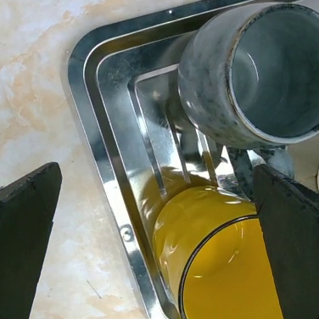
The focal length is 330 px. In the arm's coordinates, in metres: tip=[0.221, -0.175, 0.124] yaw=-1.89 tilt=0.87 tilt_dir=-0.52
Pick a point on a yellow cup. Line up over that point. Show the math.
Yellow cup: at (218, 266)
Spot straight below the gripper: (126, 151)
Error right in the image ≈ 0.075 m
Error up in the image ≈ -0.097 m
Image right, in the arm's axes = (cos(yaw), sin(yaw)) = (cos(-1.89), sin(-1.89)) = (-0.314, -0.949)
Image up, in the arm's axes = (-sin(yaw), cos(yaw)) = (0.949, -0.314)
Move = error right * image right + error up * image up = 0.075 * (-0.314, -0.949) + (-0.097) * (0.949, -0.314) = (-0.116, -0.041) m
Target = tip + move = (0.221, -0.175) + (-0.116, -0.041) = (0.105, -0.216) m
Length of the move = sqrt((-0.116)^2 + (-0.041)^2) = 0.123 m
Lined up before the move (within 0.02 m)? 0.123 >= 0.02, so no
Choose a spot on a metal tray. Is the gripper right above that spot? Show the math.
Metal tray: at (85, 87)
Spot straight below the gripper: (126, 151)
Error right in the image ≈ -0.030 m
Error up in the image ≈ 0.047 m
Image right, in the arm's axes = (cos(yaw), sin(yaw)) = (cos(-1.89), sin(-1.89)) = (-0.314, -0.949)
Image up, in the arm's axes = (-sin(yaw), cos(yaw)) = (0.949, -0.314)
Move = error right * image right + error up * image up = -0.030 * (-0.314, -0.949) + 0.047 * (0.949, -0.314) = (0.054, 0.014) m
Target = tip + move = (0.221, -0.175) + (0.054, 0.014) = (0.275, -0.161) m
Length of the move = sqrt(0.054^2 + 0.014^2) = 0.056 m
Lined up (within 0.02 m)? 0.056 >= 0.02, so no
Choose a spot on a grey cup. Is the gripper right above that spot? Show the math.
Grey cup: at (259, 70)
Spot straight below the gripper: (126, 151)
Error right in the image ≈ 0.104 m
Error up in the image ≈ 0.062 m
Image right, in the arm's axes = (cos(yaw), sin(yaw)) = (cos(-1.89), sin(-1.89)) = (-0.314, -0.949)
Image up, in the arm's axes = (-sin(yaw), cos(yaw)) = (0.949, -0.314)
Move = error right * image right + error up * image up = 0.104 * (-0.314, -0.949) + 0.062 * (0.949, -0.314) = (0.026, -0.118) m
Target = tip + move = (0.221, -0.175) + (0.026, -0.118) = (0.247, -0.293) m
Length of the move = sqrt(0.026^2 + (-0.118)^2) = 0.121 m
Lined up (within 0.02 m)? 0.121 >= 0.02, so no
